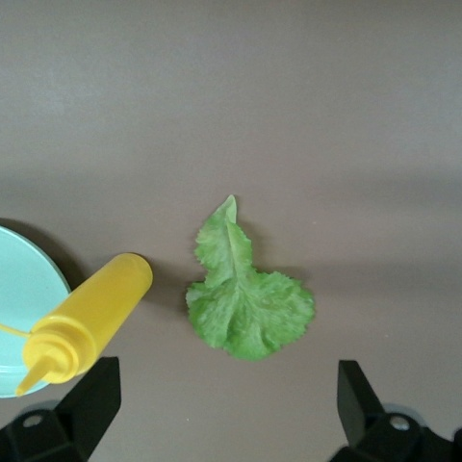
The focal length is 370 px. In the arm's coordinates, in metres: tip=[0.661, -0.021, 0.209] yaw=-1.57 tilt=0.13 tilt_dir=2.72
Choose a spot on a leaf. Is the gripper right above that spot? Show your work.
Leaf: pixel (248, 312)
Spot straight below the gripper: (252, 252)
Error right in the picture ≈ -0.006 m
Error up in the picture ≈ -0.069 m
Picture right, in the arm's axes = (cos(yaw), sin(yaw)) = (cos(-1.57), sin(-1.57)) = (0.001, -1.000)
Picture up, in the arm's axes = (-sin(yaw), cos(yaw)) = (1.000, 0.001)
Move = error right × picture right + error up × picture up = -0.006 × (0.001, -1.000) + (-0.069) × (1.000, 0.001) = (-0.069, 0.006) m
Target = tip + move = (0.661, -0.021) + (-0.069, 0.006) = (0.592, -0.015) m
Length of the move = √((-0.069)² + 0.006²) = 0.069 m
Lined up (within 0.02 m)? 0.069 ≥ 0.02, so no
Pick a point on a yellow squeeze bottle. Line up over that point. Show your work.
Yellow squeeze bottle: pixel (68, 339)
Spot straight below the gripper: (252, 252)
Error right in the picture ≈ -0.111 m
Error up in the picture ≈ -0.022 m
Picture right, in the arm's axes = (cos(yaw), sin(yaw)) = (cos(-1.57), sin(-1.57)) = (0.001, -1.000)
Picture up, in the arm's axes = (-sin(yaw), cos(yaw)) = (1.000, 0.001)
Move = error right × picture right + error up × picture up = -0.111 × (0.001, -1.000) + (-0.022) × (1.000, 0.001) = (-0.022, 0.111) m
Target = tip + move = (0.661, -0.021) + (-0.022, 0.111) = (0.639, 0.090) m
Length of the move = √((-0.022)² + 0.111²) = 0.113 m
Already lined up (within 0.02 m)? 0.113 ≥ 0.02, so no
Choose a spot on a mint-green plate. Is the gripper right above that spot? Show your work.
Mint-green plate: pixel (11, 284)
Spot straight below the gripper: (252, 252)
Error right in the picture ≈ -0.252 m
Error up in the picture ≈ -0.041 m
Picture right, in the arm's axes = (cos(yaw), sin(yaw)) = (cos(-1.57), sin(-1.57)) = (0.001, -1.000)
Picture up, in the arm's axes = (-sin(yaw), cos(yaw)) = (1.000, 0.001)
Move = error right × picture right + error up × picture up = -0.252 × (0.001, -1.000) + (-0.041) × (1.000, 0.001) = (-0.041, 0.252) m
Target = tip + move = (0.661, -0.021) + (-0.041, 0.252) = (0.620, 0.231) m
Length of the move = √((-0.041)² + 0.252²) = 0.255 m
Lined up (within 0.02 m)? 0.255 ≥ 0.02, so no
